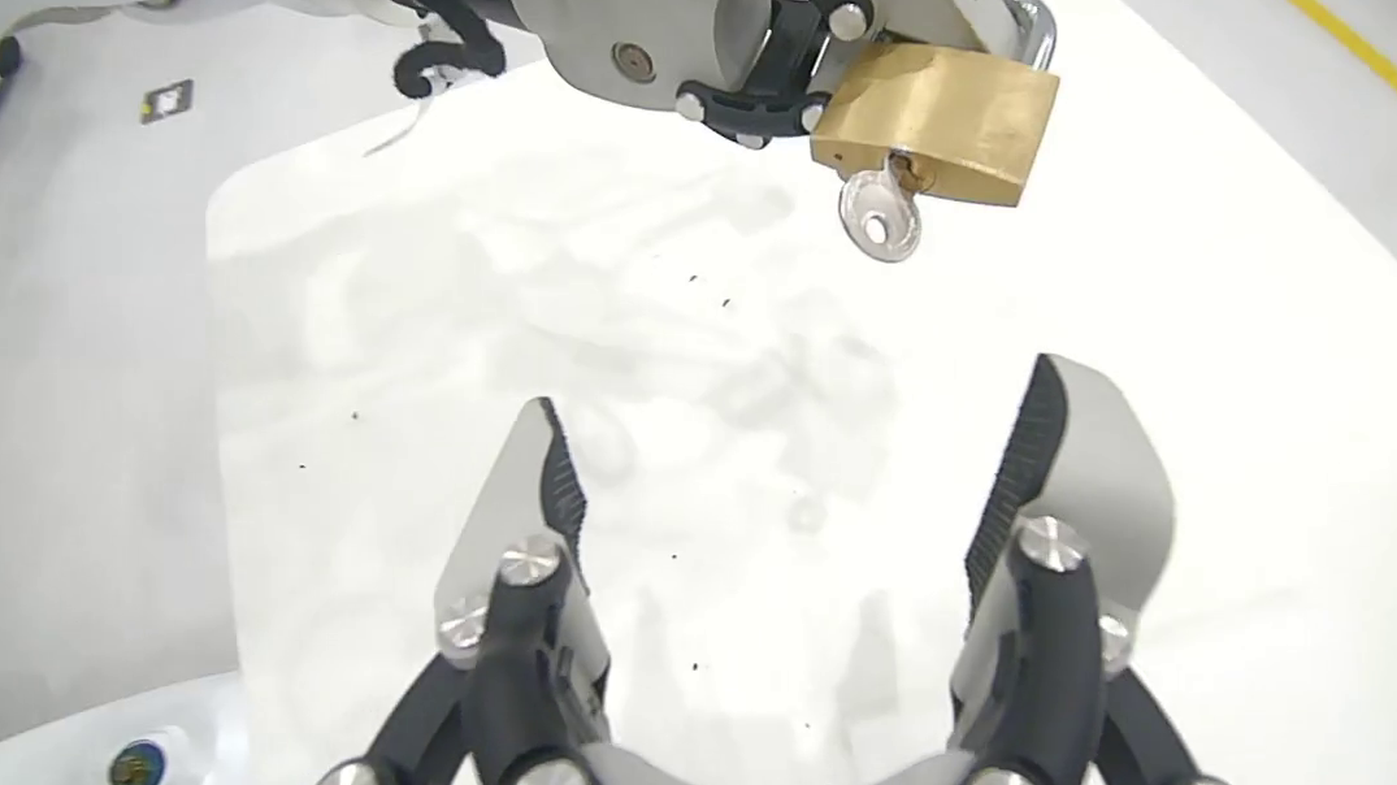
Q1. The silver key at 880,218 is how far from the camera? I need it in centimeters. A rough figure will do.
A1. Estimated at 13 centimeters.

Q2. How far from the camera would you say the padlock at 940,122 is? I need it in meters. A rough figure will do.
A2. I'd say 0.13 meters.

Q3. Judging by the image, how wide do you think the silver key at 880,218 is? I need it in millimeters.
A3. The silver key at 880,218: about 16 millimeters.

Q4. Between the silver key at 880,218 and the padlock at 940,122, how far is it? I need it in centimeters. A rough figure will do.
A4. It's about 2 centimeters.

